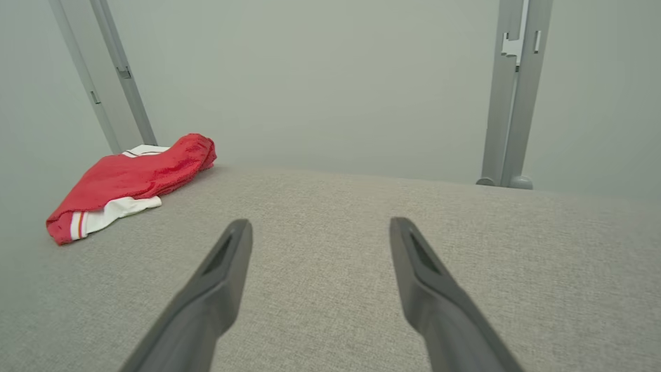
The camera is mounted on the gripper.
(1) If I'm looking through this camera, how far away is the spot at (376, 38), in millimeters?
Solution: 631 mm.
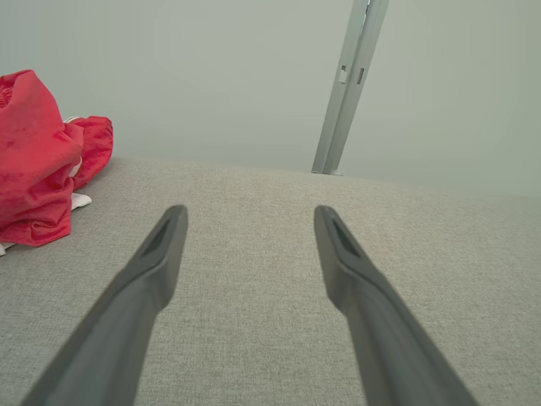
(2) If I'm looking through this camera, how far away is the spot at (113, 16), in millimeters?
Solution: 554 mm.
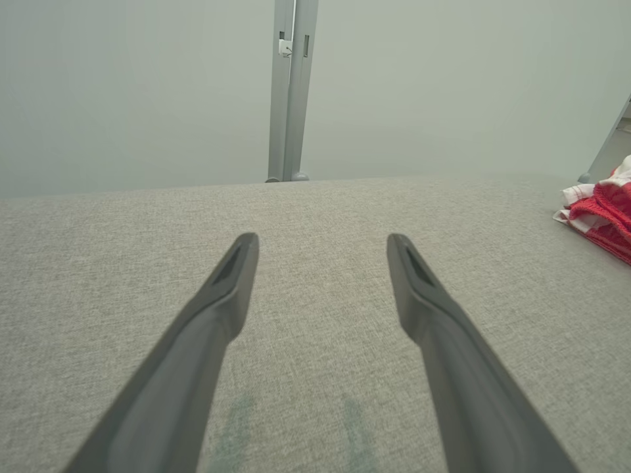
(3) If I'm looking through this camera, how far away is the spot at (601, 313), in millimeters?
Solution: 221 mm.
